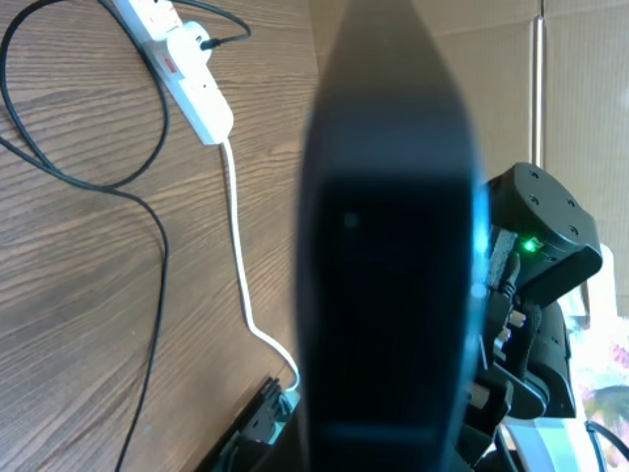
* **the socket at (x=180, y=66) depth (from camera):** 19.4 inches.
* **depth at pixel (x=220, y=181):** 24.9 inches.
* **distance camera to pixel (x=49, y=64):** 16.3 inches.
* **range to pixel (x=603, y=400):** 37.6 inches.
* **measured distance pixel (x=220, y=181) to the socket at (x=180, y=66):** 7.1 inches.
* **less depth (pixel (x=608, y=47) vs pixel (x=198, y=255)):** Pixel (x=198, y=255).
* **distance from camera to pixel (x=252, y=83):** 27.8 inches.
